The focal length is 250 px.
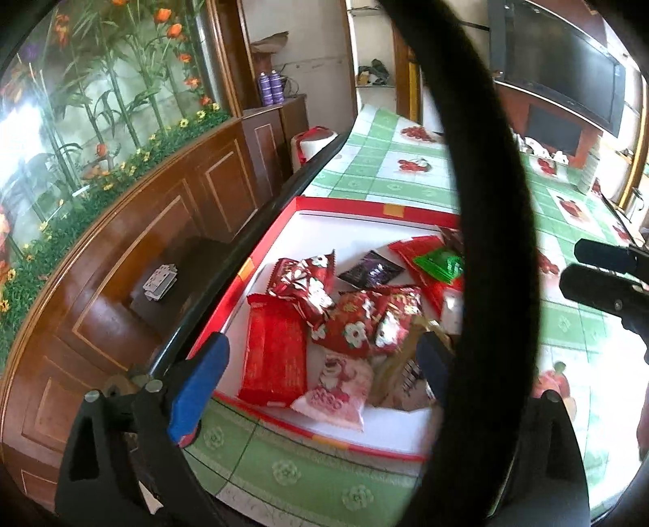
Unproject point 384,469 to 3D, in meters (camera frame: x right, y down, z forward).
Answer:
(0.046, 0.149, 0.136)

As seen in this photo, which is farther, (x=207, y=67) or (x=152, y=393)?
(x=207, y=67)

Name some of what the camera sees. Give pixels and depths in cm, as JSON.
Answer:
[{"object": "red box", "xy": [340, 204], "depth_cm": 32.0}]

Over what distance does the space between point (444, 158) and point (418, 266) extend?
362mm

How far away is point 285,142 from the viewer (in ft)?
4.448

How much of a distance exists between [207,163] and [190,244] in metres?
0.420

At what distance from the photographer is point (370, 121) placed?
0.545m

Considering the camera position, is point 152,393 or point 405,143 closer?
point 152,393

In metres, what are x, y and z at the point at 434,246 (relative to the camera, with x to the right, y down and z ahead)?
(0.124, -0.023, 0.256)

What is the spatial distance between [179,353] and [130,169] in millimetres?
820

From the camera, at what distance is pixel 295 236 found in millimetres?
313

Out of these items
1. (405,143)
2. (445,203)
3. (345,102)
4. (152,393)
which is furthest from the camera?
(345,102)

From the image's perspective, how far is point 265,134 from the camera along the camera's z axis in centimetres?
125.8

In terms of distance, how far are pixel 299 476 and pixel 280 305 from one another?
0.497 ft

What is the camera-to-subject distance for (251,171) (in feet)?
4.333

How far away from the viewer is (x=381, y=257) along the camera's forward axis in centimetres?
26.5

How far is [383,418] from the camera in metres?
0.161

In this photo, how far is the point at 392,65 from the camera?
1.075 m
